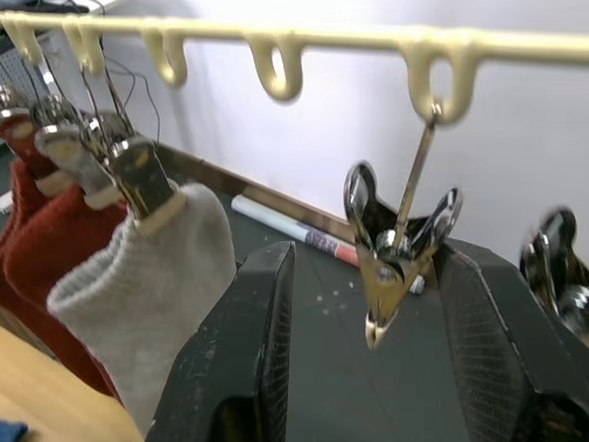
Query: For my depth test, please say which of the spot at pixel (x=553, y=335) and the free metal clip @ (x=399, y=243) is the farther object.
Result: the free metal clip @ (x=399, y=243)
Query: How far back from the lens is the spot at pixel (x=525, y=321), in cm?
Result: 6.5 centimeters
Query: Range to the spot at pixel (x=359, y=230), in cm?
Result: 10.9 centimeters
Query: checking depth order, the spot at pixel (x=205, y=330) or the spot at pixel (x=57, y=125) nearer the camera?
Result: the spot at pixel (x=205, y=330)
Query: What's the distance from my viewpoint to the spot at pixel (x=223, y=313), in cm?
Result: 7.3 centimeters
